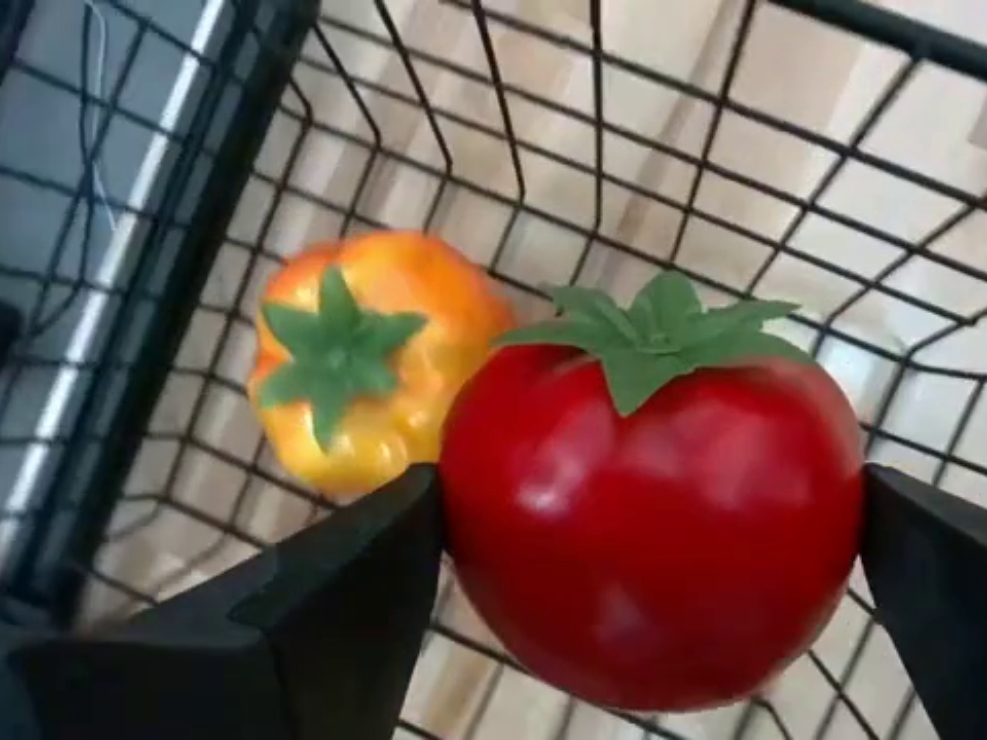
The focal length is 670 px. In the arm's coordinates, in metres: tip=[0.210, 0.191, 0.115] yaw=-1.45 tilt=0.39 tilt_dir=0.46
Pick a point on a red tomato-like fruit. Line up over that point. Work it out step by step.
Red tomato-like fruit: at (652, 449)
Going straight down, the gripper lands at: (653, 492)
Gap right in the image ≈ 0.001 m
Gap up in the image ≈ 0.009 m
Image right, in the arm's axes = (cos(yaw), sin(yaw)) = (cos(-1.45), sin(-1.45)) = (0.121, -0.993)
Image up, in the arm's axes = (-sin(yaw), cos(yaw)) = (0.993, 0.121)
Move = gap right × image right + gap up × image up = 0.001 × (0.121, -0.993) + 0.009 × (0.993, 0.121) = (0.009, 0.000) m
Target = tip + move = (0.210, 0.191) + (0.009, 0.000) = (0.219, 0.191) m
Length of the move = √(0.009² + 0.000²) = 0.009 m
Lined up before the move (within 0.02 m)? 0.009 < 0.02, so yes
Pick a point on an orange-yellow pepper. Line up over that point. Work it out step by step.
Orange-yellow pepper: at (383, 319)
Going straight down, the gripper lands at: (653, 492)
Gap right in the image ≈ -0.072 m
Gap up in the image ≈ 0.035 m
Image right, in the arm's axes = (cos(yaw), sin(yaw)) = (cos(-1.45), sin(-1.45)) = (0.121, -0.993)
Image up, in the arm's axes = (-sin(yaw), cos(yaw)) = (0.993, 0.121)
Move = gap right × image right + gap up × image up = -0.072 × (0.121, -0.993) + 0.035 × (0.993, 0.121) = (0.026, 0.076) m
Target = tip + move = (0.210, 0.191) + (0.026, 0.076) = (0.236, 0.267) m
Length of the move = √(0.026² + 0.076²) = 0.080 m
Lined up before the move (within 0.02 m)? 0.080 ≥ 0.02, so no
